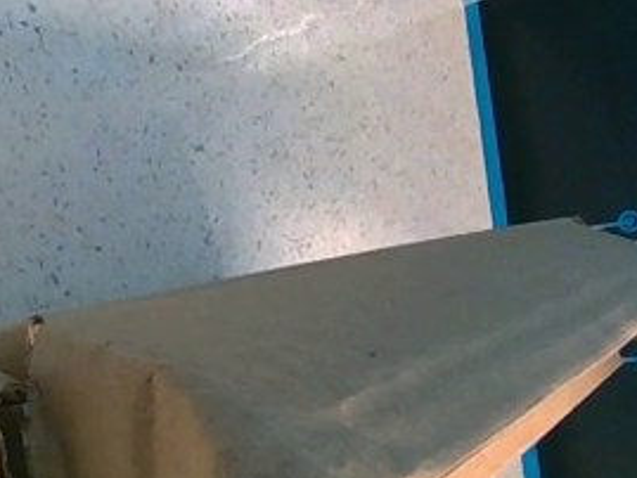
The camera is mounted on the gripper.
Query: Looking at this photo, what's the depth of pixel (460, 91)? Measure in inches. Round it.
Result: approx. 30 inches
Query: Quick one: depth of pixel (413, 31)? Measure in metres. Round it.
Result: approx. 0.70 metres
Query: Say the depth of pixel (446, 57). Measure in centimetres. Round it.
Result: approx. 75 centimetres
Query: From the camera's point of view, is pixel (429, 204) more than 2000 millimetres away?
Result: no
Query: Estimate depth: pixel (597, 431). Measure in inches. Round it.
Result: approx. 30 inches
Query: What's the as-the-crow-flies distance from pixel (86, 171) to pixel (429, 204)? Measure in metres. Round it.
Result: approx. 0.35 metres
